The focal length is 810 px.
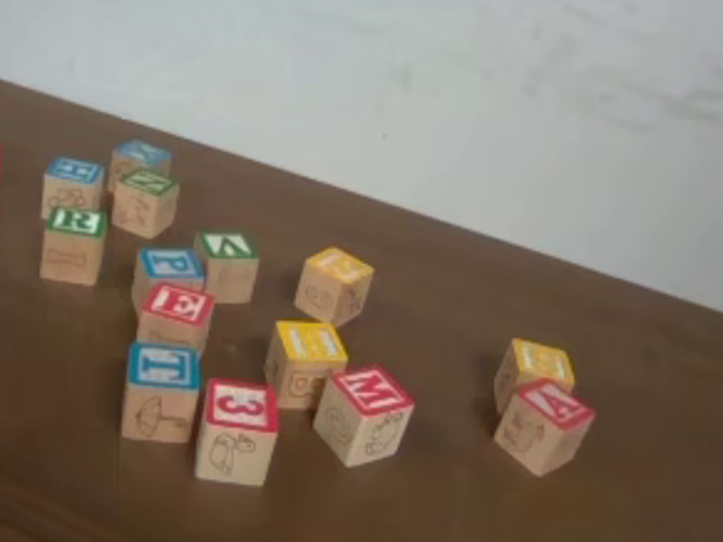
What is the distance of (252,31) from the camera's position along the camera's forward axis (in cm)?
60.0

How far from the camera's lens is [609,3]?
550 millimetres

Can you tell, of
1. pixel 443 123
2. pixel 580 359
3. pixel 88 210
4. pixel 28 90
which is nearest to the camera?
pixel 88 210

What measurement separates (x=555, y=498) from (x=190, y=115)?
0.407 metres

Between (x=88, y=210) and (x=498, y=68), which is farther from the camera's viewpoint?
(x=498, y=68)

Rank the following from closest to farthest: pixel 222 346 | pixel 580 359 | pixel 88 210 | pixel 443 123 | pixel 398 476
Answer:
pixel 398 476
pixel 222 346
pixel 88 210
pixel 580 359
pixel 443 123

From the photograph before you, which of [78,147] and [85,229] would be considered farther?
[78,147]

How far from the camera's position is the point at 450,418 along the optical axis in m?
0.425

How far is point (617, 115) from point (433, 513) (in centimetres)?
34.0

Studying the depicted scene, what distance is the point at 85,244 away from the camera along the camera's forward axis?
1.388 feet

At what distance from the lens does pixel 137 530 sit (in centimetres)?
30.5

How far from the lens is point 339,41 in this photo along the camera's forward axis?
1.942 feet

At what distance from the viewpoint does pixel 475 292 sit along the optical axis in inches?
21.82

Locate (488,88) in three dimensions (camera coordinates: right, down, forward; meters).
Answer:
(0.089, -0.131, 0.588)

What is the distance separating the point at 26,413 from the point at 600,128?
43.2 centimetres

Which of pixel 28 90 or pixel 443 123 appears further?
pixel 28 90

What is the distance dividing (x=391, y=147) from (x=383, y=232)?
7.1 cm

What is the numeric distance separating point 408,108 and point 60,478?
0.386 meters

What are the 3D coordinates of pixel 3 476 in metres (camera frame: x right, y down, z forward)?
(-0.142, 0.081, 0.308)

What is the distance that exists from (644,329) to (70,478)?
1.315ft

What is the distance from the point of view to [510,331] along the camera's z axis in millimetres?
520

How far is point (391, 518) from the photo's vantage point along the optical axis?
35.1cm

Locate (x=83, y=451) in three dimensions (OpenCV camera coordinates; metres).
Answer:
(-0.117, 0.076, 0.330)
